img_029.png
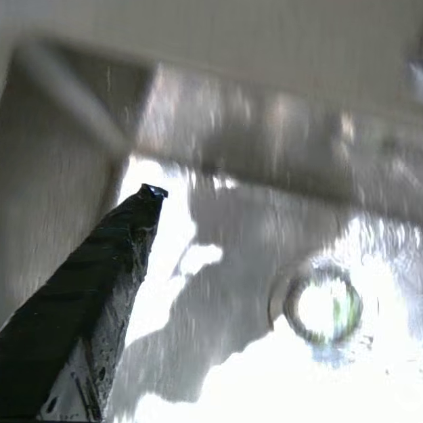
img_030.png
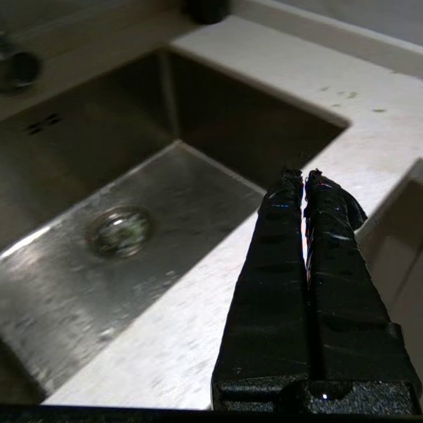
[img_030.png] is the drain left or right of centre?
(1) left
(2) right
(1) left
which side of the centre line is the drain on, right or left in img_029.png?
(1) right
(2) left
(1) right
